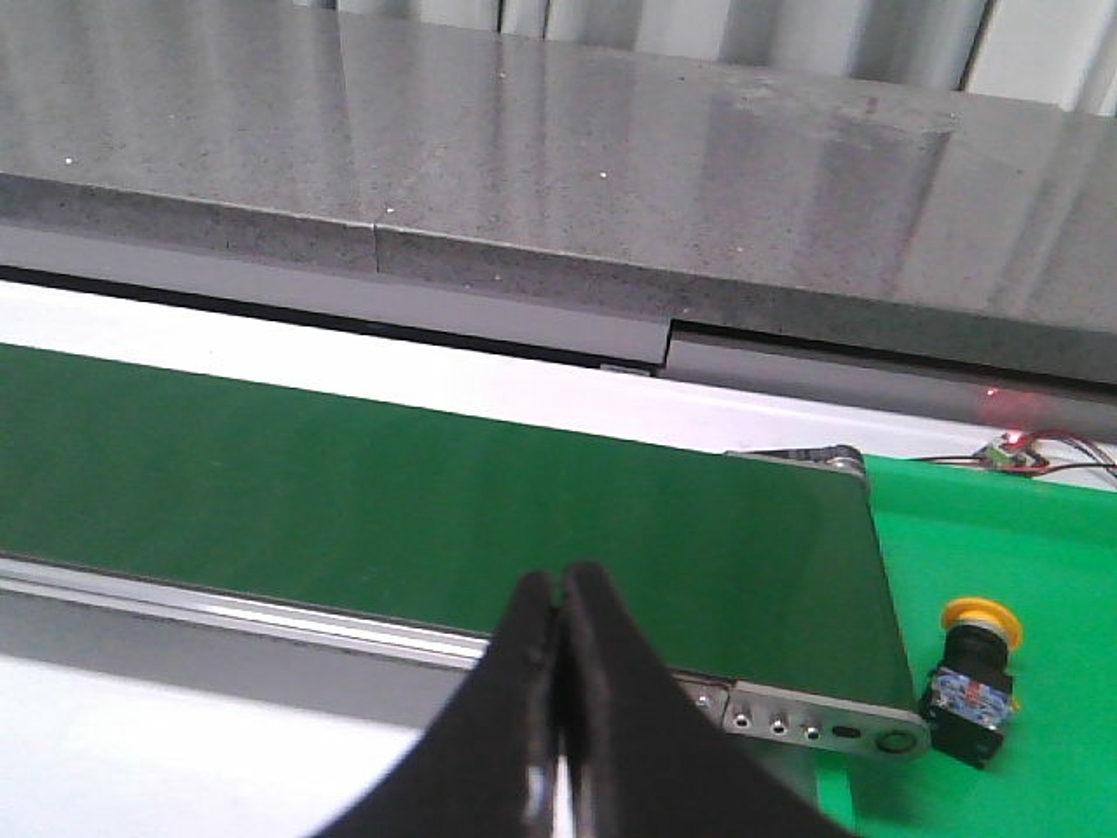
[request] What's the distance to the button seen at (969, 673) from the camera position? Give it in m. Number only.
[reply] 0.412
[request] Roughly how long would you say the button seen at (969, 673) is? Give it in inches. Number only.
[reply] 3.2
